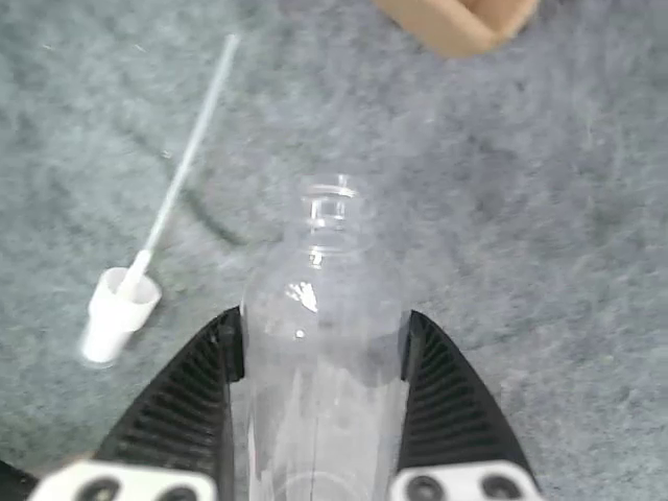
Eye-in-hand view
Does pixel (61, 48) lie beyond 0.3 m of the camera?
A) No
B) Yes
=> A)
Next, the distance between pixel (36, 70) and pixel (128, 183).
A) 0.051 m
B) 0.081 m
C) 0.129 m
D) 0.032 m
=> A)
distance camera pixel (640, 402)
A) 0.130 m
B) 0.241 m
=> B)
